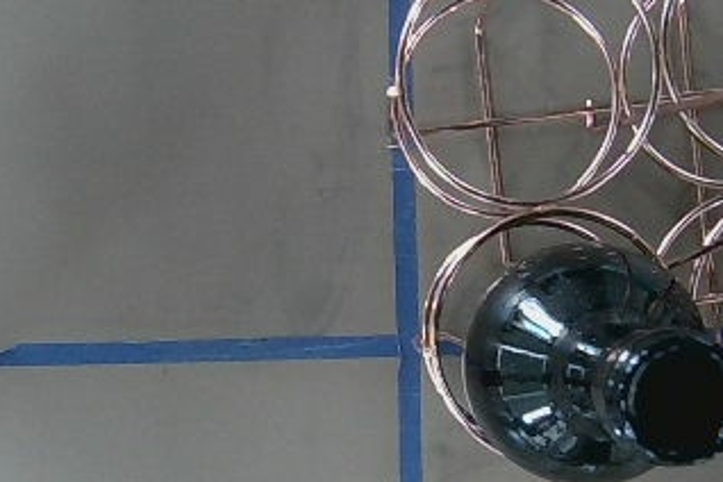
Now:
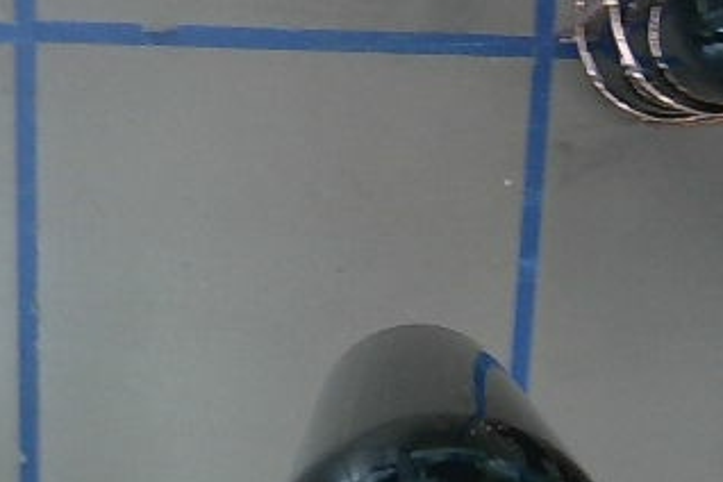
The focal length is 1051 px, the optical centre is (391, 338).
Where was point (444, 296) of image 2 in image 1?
out of view
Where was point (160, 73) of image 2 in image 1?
[0, 396]
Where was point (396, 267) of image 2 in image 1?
out of view
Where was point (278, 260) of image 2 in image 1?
out of view
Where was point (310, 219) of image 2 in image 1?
out of view
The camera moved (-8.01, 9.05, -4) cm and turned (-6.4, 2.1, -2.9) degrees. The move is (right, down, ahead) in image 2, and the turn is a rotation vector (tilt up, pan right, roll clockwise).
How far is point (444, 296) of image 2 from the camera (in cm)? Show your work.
Match in image 1: out of view, so can't triangulate
Depth ≈ 52.0 cm
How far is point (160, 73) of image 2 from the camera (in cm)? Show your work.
Match in image 1: (0, 396)
Lens distortion: small
With the camera's turn undone = (0, 396) rotated by (6.4, -2.1, 2.9) degrees = (-44, 257)
Shift in x = -44 − 160 = -204 px
Pixels from centre = -44 − 391 = -435 px
Depth = (focal length × move right − pixels from centre × move ahead) ÷ shift = (1051 × (-8.01) − (-435) × (-4)) ÷ (-204) = (-8418.51 − 1740) ÷ (-204) = -10158.51 ÷ (-204) = 49.8 cm
